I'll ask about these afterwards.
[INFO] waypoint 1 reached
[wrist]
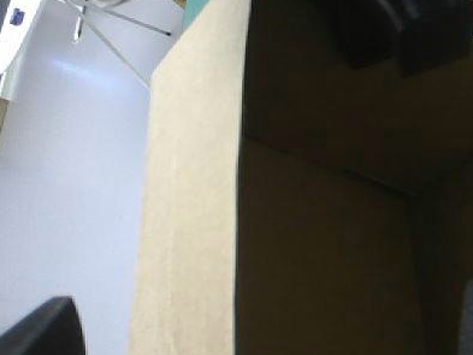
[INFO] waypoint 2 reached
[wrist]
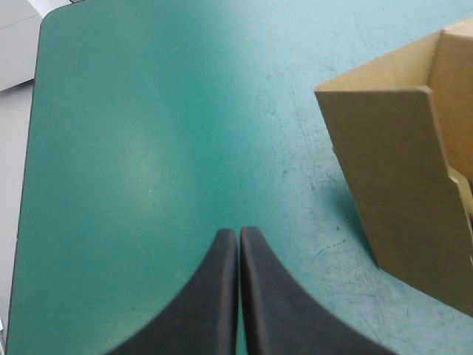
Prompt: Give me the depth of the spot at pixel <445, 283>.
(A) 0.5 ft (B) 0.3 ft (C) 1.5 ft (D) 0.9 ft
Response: (D) 0.9 ft

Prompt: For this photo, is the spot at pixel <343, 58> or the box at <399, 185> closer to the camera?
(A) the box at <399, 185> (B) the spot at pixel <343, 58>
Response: (A) the box at <399, 185>

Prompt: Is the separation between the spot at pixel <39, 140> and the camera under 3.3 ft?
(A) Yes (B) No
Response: (A) Yes

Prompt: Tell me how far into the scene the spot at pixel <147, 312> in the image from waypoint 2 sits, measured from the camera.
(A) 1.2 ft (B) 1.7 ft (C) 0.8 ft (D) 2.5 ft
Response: (A) 1.2 ft

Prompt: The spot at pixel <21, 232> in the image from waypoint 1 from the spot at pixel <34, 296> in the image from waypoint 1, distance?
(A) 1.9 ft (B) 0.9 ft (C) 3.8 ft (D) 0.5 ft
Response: (A) 1.9 ft

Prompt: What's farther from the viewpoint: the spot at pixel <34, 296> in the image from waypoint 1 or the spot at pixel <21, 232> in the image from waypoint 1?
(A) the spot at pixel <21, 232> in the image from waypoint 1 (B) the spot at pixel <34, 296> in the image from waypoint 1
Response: (A) the spot at pixel <21, 232> in the image from waypoint 1

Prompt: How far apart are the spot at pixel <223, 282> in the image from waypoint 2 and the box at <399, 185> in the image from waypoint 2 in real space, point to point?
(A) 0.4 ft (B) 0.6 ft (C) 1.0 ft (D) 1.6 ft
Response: (B) 0.6 ft

